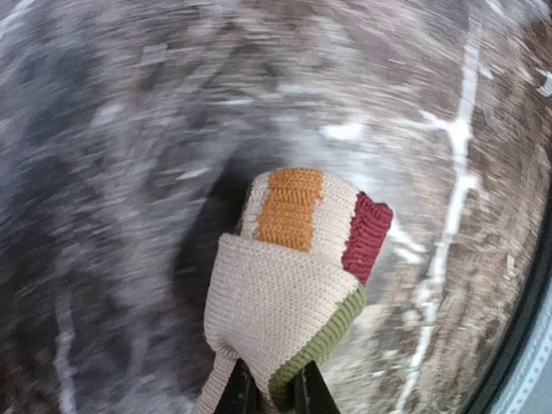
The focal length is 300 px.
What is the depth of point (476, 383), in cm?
14.6
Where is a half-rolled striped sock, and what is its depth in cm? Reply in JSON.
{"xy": [286, 297], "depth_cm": 7.4}
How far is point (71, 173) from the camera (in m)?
0.093
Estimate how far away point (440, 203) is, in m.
0.129
